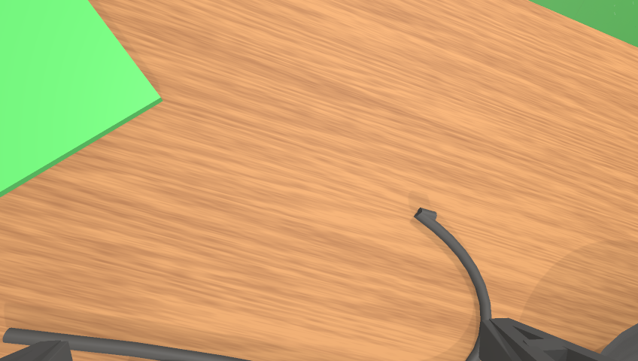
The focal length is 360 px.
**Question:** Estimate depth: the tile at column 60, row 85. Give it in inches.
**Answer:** Estimated at 7.6 in.

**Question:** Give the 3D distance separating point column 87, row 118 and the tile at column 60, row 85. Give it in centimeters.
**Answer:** It's about 2.3 cm.

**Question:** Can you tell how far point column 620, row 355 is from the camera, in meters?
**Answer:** The camera is 0.229 m from point column 620, row 355.

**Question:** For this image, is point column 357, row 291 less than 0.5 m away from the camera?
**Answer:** Yes.

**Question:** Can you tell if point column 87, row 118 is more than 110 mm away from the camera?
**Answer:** Yes.

